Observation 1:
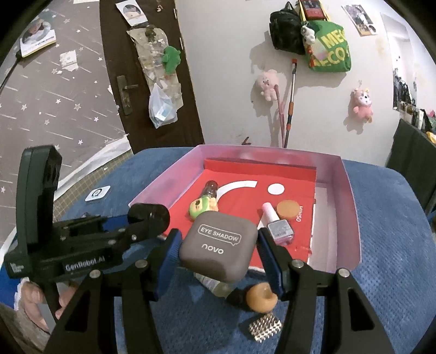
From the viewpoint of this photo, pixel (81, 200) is 429 mm away.
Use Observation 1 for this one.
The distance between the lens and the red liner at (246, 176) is 357 mm.
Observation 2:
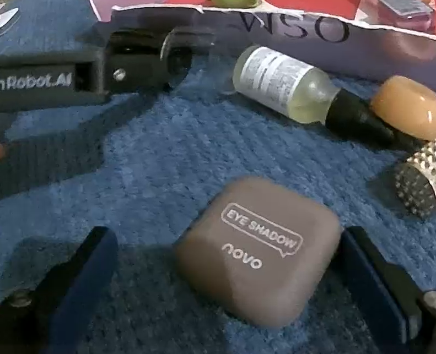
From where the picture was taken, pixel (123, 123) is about 186 mm away.
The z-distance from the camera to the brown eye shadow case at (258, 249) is 108 mm.
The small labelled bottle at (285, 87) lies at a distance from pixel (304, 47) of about 34 mm.
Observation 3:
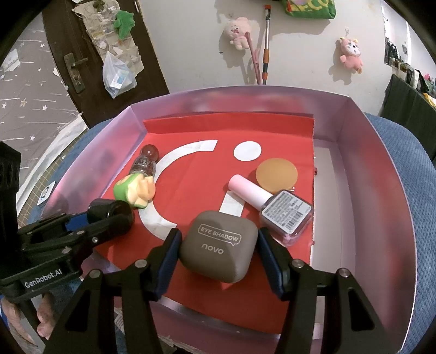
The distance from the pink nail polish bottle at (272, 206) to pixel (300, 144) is 101 mm.
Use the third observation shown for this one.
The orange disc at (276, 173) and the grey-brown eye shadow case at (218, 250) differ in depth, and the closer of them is the grey-brown eye shadow case.
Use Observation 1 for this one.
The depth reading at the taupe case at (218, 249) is 100 mm.
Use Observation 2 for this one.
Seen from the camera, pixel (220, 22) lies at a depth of 168 mm.
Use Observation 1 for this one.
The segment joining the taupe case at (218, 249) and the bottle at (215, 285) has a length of 94 mm.
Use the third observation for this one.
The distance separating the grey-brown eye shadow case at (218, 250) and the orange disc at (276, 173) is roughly 84 mm.
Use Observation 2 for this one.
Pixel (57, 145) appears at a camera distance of 186 mm.
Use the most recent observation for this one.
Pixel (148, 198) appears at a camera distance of 161 mm.
